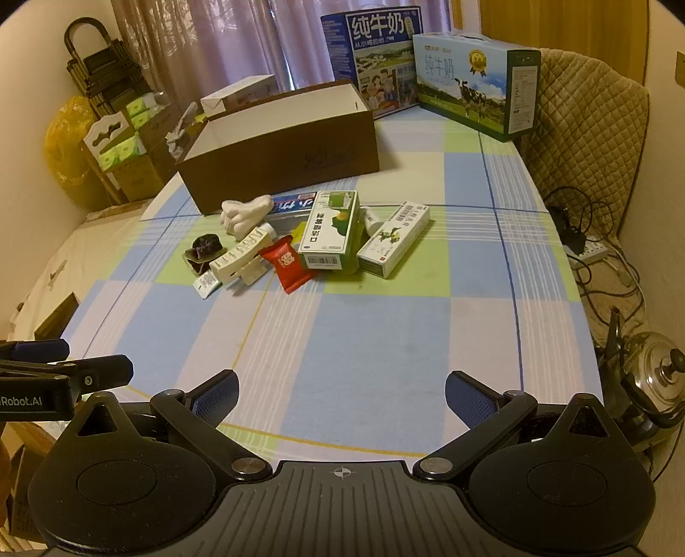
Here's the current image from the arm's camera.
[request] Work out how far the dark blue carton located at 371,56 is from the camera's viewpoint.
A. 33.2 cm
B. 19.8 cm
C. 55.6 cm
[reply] C
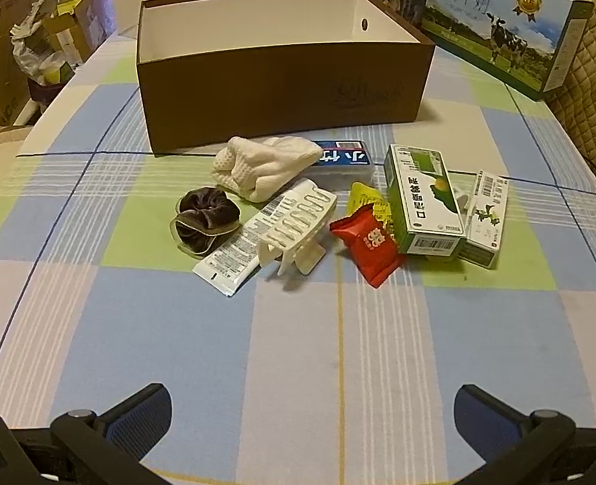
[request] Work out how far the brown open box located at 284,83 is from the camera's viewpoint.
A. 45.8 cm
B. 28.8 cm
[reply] A
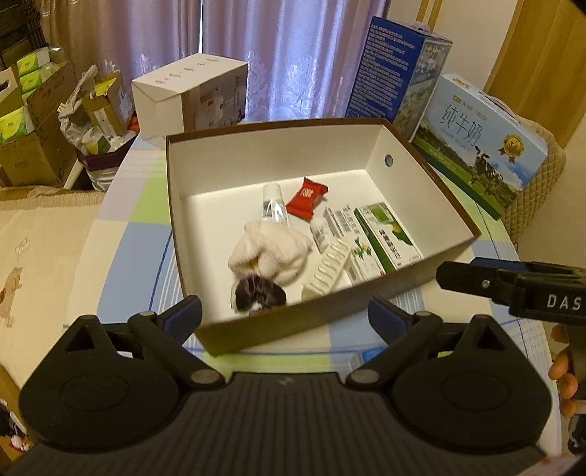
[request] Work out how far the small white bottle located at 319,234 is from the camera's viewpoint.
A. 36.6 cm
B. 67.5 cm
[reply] A
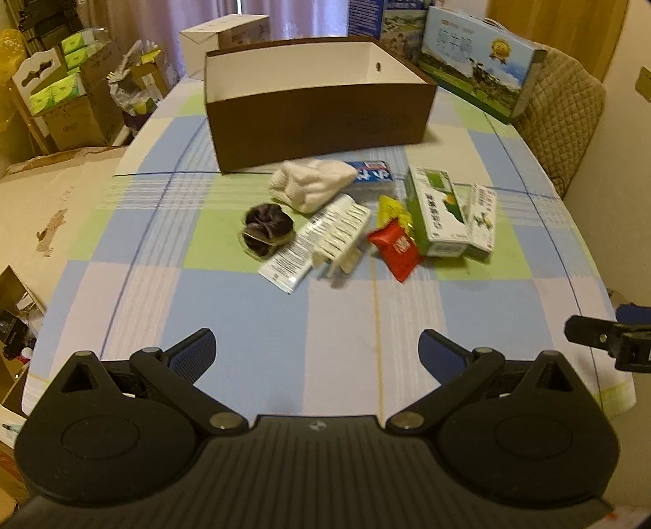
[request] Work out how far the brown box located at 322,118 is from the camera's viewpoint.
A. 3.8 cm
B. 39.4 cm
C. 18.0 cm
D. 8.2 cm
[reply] B
